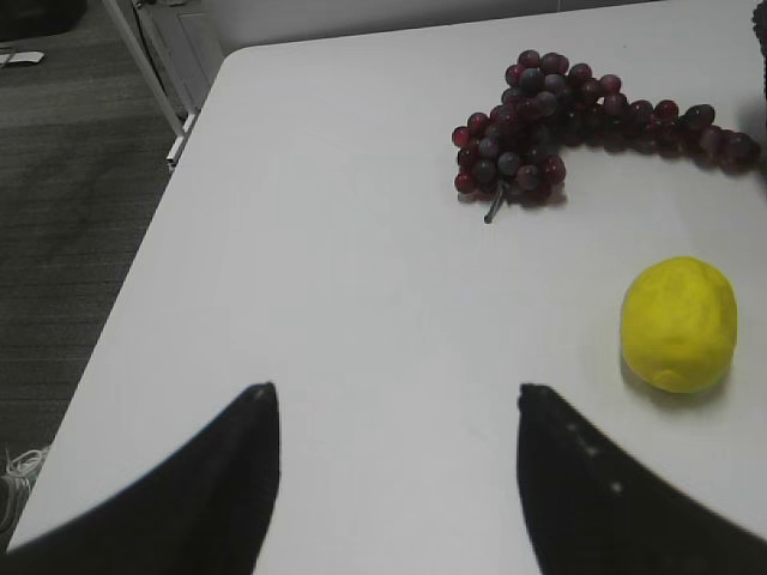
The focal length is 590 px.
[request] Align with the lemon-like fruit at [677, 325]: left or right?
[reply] Right, as far as I can tell.
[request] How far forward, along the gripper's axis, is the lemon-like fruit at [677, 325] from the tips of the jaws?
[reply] About 0.181 meters.
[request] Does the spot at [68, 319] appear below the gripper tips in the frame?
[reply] No.
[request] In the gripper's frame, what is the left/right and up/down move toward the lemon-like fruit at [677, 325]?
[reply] Move the gripper 0.149 meters right and 0.063 meters down.
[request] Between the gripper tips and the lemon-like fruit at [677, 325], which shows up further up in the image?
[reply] In the image, the lemon-like fruit at [677, 325] appears further up.
